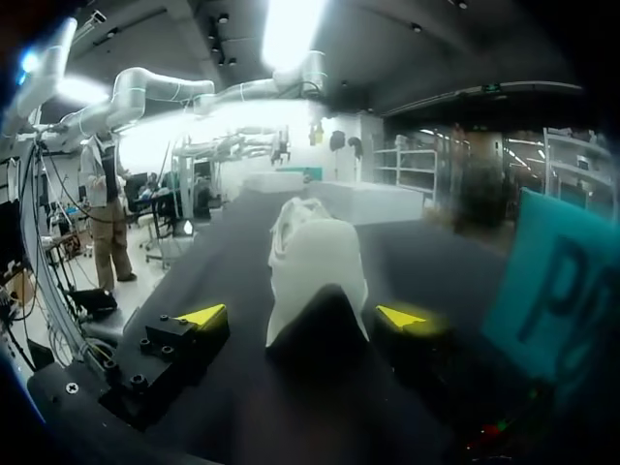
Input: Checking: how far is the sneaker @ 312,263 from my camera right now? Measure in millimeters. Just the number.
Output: 130
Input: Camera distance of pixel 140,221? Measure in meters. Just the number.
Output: 2.272
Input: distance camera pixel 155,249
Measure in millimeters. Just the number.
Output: 2275
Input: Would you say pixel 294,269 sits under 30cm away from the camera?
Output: yes
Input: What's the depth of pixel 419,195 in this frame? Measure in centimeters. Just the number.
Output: 60.4
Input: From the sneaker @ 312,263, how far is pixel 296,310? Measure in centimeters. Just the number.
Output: 3.6
